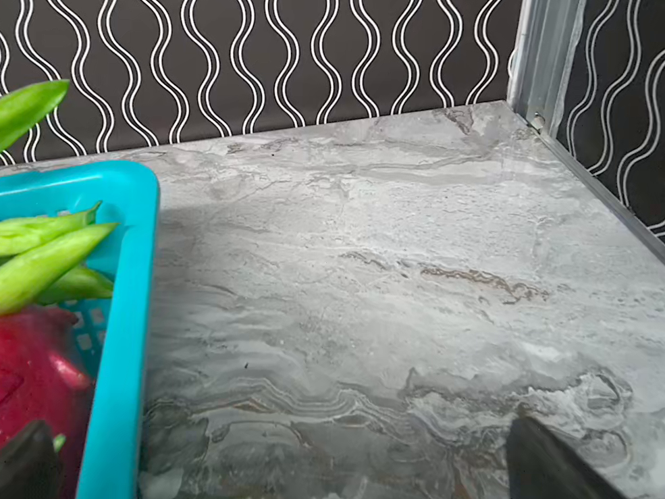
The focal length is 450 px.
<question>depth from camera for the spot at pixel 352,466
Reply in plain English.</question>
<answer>The distance from the camera to the spot at pixel 352,466 is 23.1 centimeters.</answer>
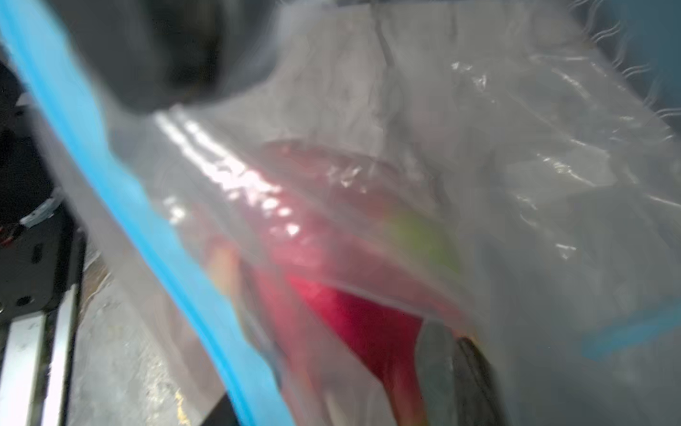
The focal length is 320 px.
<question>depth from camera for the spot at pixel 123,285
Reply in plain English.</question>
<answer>The distance from the camera to the spot at pixel 123,285 is 29.2 centimeters.</answer>
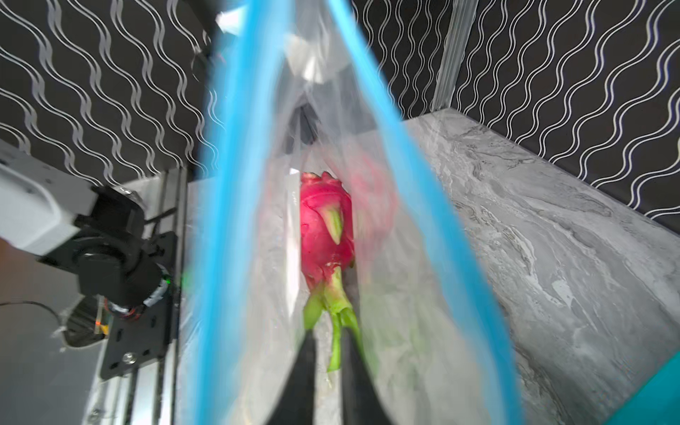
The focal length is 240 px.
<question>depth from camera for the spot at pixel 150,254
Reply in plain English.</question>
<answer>The distance from the camera to the spot at pixel 150,254 is 38.0 centimeters.</answer>
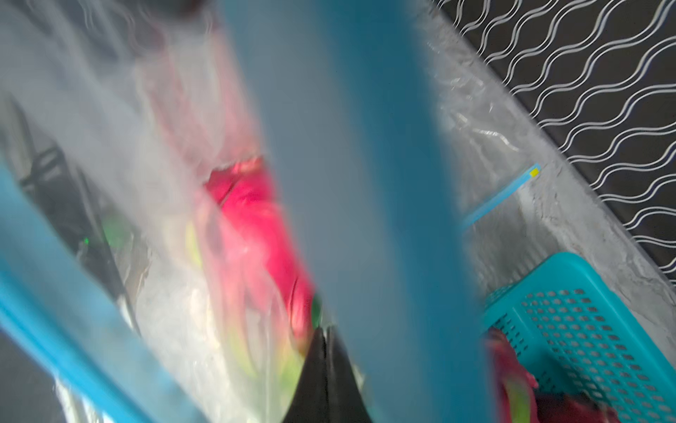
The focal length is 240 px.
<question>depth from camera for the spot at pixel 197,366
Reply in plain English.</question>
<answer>The distance from the camera to the spot at pixel 197,366 is 28.9 centimeters.</answer>
